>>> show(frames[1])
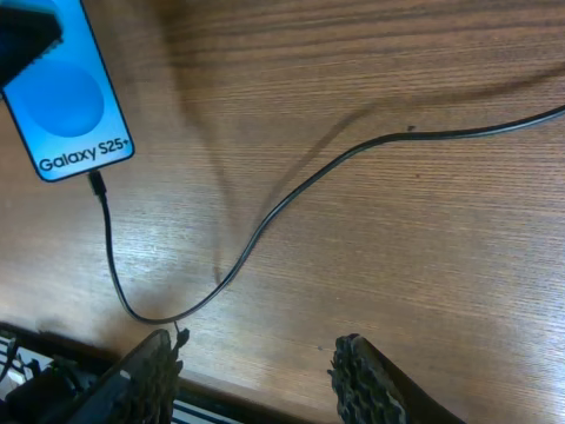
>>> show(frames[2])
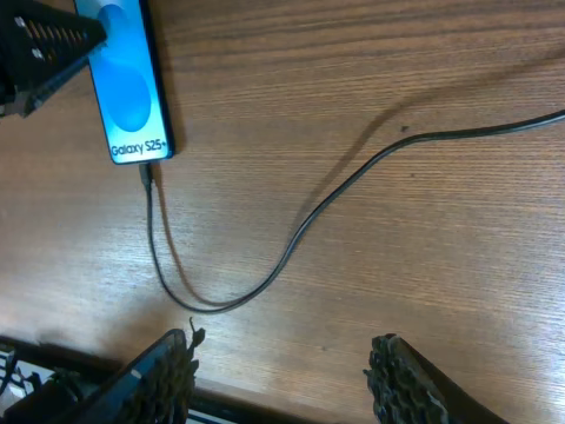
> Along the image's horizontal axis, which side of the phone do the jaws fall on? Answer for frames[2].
right
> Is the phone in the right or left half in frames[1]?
left
